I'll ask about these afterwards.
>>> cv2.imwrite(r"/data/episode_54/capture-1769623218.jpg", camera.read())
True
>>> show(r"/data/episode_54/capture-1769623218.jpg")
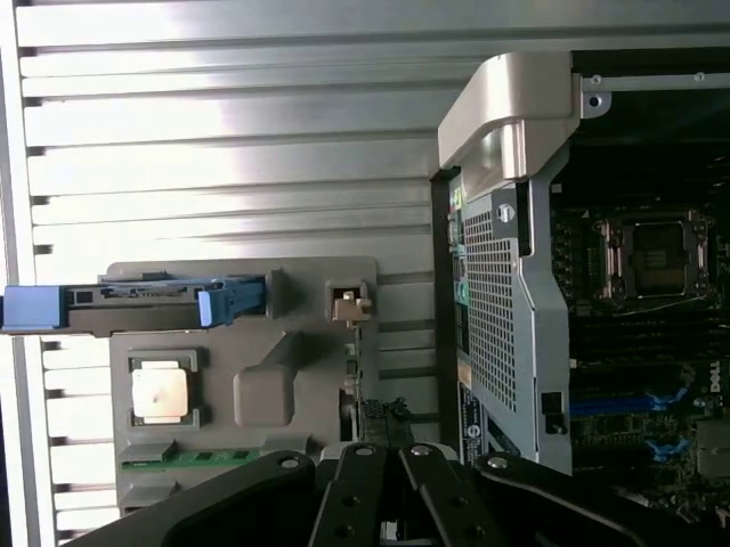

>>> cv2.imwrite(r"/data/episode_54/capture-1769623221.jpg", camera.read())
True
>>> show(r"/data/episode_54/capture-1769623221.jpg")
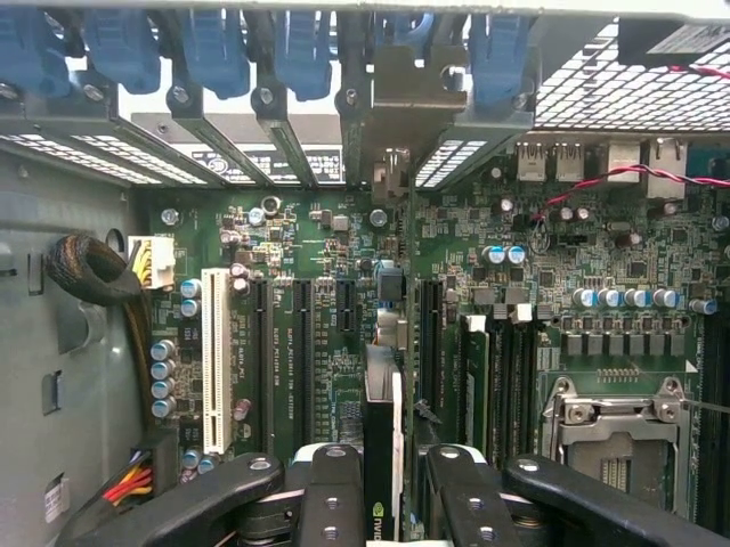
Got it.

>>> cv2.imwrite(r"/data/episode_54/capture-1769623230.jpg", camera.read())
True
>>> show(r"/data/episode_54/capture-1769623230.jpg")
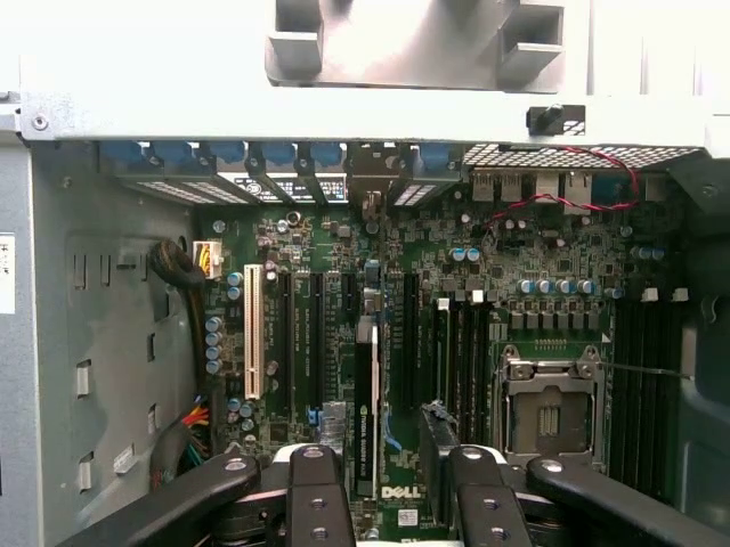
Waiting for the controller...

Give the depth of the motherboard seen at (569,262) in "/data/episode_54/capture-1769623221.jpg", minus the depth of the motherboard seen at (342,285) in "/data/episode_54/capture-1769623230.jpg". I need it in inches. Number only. -2.9
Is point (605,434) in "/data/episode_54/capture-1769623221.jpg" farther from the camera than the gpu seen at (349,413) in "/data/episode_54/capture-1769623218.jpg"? nope
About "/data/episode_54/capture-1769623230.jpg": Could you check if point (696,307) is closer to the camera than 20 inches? yep
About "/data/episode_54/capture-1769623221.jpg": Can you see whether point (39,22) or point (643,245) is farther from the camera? point (643,245)
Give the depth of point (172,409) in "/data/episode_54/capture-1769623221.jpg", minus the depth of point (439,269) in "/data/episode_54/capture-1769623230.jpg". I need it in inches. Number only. -3.2
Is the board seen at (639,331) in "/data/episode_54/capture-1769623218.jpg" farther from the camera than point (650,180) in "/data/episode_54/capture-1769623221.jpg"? yep
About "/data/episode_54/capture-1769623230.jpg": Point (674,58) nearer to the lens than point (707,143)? nope
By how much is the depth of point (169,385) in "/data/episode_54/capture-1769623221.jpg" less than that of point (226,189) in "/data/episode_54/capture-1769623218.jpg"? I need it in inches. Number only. 6.2
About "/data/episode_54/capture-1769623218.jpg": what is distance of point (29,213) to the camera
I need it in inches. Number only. 14.4
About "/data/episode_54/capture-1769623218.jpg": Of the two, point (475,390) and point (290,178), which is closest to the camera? point (475,390)
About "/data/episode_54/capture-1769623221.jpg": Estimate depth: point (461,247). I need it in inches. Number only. 8.6
